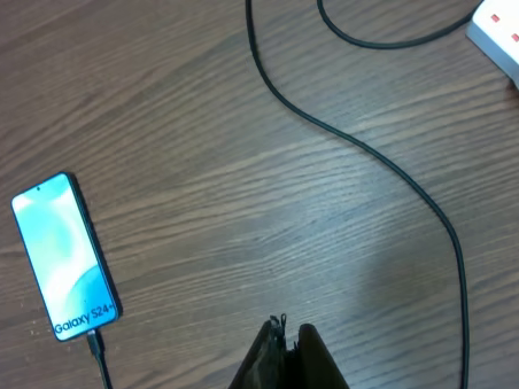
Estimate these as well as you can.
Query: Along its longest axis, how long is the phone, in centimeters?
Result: 15.7 centimeters
